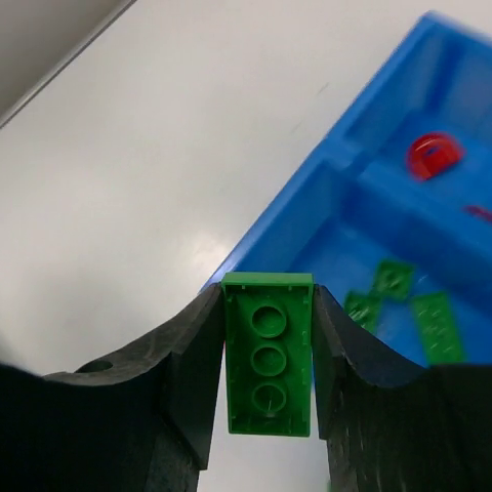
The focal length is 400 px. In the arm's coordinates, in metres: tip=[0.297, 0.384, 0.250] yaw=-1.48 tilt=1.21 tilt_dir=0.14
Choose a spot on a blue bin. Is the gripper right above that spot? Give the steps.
Blue bin: pixel (284, 220)
Where the gripper would land: (267, 294)
Error right in the image ≈ -0.014 m, ignoring height (the point only appears right of the landing spot because of the viewpoint)
Error up in the image ≈ 0.089 m
Image right, in the arm's axes = (cos(yaw), sin(yaw)) = (cos(-1.48), sin(-1.48)) = (0.091, -0.996)
Image up, in the arm's axes = (-sin(yaw), cos(yaw)) = (0.996, 0.091)
Move = error right × image right + error up × image up = -0.014 × (0.091, -0.996) + 0.089 × (0.996, 0.091) = (0.087, 0.022) m
New position = tip + move = (0.297, 0.384) + (0.087, 0.022) = (0.384, 0.406) m
Length of the move = √(0.087² + 0.022²) = 0.090 m
Lined up (within 0.02 m)? 0.090 ≥ 0.02, so no
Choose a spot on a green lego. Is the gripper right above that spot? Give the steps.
Green lego: pixel (269, 355)
Where the gripper would land: (267, 294)
Error right in the image ≈ -0.001 m
Error up in the image ≈ -0.022 m
Image right, in the arm's axes = (cos(yaw), sin(yaw)) = (cos(-1.48), sin(-1.48)) = (0.091, -0.996)
Image up, in the arm's axes = (-sin(yaw), cos(yaw)) = (0.996, 0.091)
Move = error right × image right + error up × image up = -0.001 × (0.091, -0.996) + (-0.022) × (0.996, 0.091) = (-0.022, -0.001) m
New position = tip + move = (0.297, 0.384) + (-0.022, -0.001) = (0.275, 0.383) m
Length of the move = √((-0.022)² + (-0.001)²) = 0.022 m
Lined up (within 0.02 m)? 0.022 ≥ 0.02, so no
